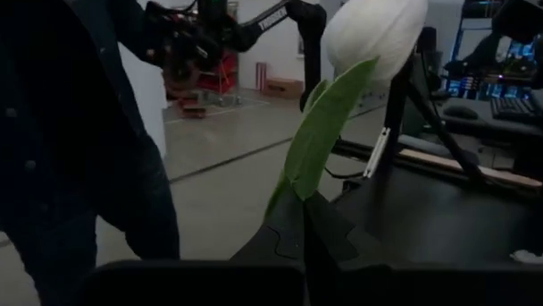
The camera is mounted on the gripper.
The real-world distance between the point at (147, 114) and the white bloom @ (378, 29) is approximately 3.0 m.
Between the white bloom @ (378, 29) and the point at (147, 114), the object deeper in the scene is the point at (147, 114).
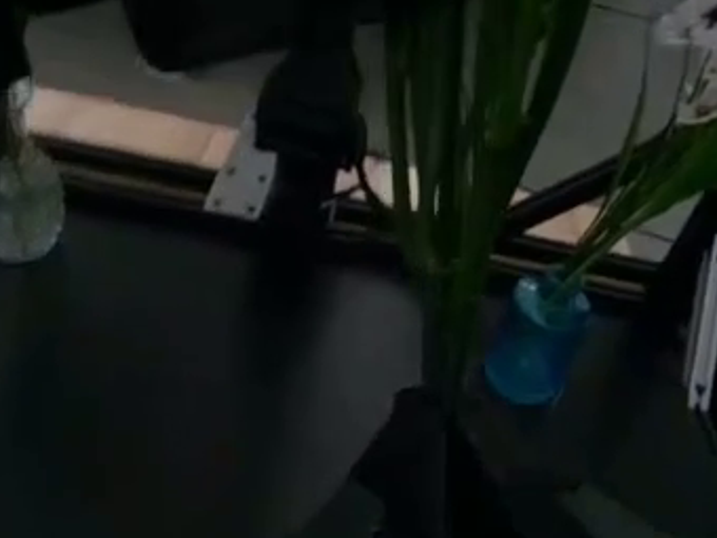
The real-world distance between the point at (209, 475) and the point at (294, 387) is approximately 0.1 m.
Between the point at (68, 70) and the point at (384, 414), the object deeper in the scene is the point at (68, 70).
